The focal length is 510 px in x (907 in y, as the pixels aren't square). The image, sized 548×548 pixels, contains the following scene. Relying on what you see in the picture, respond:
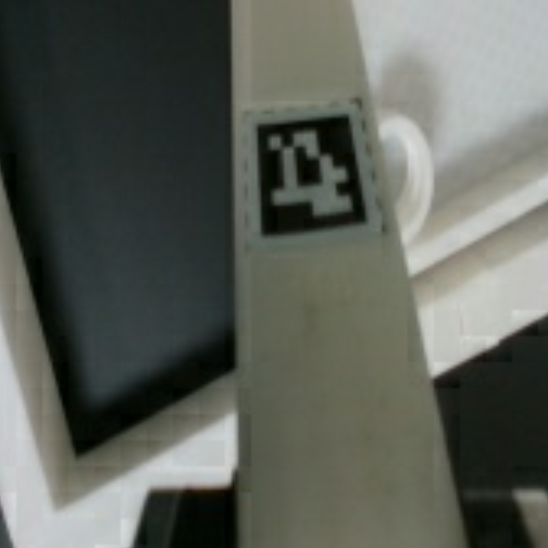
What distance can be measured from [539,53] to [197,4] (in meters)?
0.162

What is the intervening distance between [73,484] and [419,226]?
169 millimetres

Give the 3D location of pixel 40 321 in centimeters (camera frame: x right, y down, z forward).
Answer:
(-10.8, 1.2, 24.8)

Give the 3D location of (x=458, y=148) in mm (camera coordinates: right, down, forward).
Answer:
(90, -34, 245)

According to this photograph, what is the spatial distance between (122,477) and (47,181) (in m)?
0.082

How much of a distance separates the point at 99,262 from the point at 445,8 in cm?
17.5

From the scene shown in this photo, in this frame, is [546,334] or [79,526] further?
[546,334]

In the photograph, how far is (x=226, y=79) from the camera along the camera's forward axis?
0.777 feet

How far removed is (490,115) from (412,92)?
0.131 feet

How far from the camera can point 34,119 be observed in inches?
9.28

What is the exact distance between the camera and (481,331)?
0.232 metres

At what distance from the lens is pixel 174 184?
0.243m

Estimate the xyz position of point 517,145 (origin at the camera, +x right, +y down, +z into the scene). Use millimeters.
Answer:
(120, -36, 246)

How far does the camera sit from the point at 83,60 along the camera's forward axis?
233 mm

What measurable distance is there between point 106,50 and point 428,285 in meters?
0.157

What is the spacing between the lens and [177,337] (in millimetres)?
254

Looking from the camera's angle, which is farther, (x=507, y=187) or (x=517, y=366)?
(x=517, y=366)

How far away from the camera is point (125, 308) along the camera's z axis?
251mm

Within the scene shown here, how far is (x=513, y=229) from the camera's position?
0.762ft

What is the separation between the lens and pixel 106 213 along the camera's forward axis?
9.59 inches

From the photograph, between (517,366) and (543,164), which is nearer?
(543,164)
